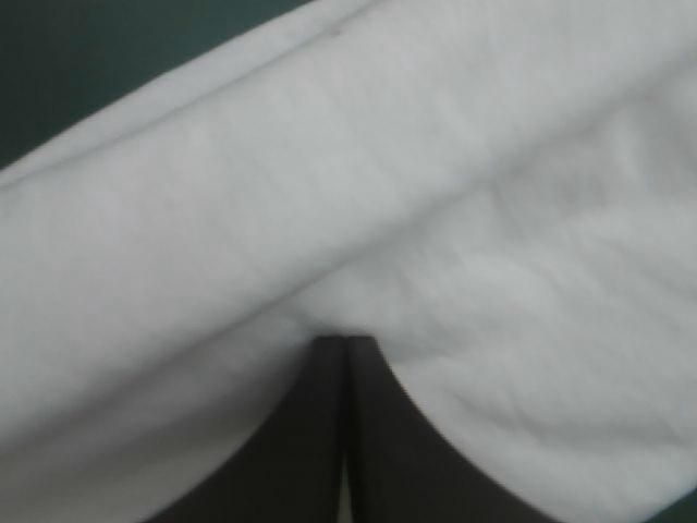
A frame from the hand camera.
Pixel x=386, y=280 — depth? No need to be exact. Roughly 12cm
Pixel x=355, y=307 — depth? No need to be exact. Roughly 12cm
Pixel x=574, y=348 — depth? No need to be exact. Roughly 12cm
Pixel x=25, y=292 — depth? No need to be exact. Roughly 10cm
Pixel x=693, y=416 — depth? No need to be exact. Roughly 12cm
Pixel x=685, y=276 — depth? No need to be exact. Roughly 12cm
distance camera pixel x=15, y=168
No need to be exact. Roughly 12cm
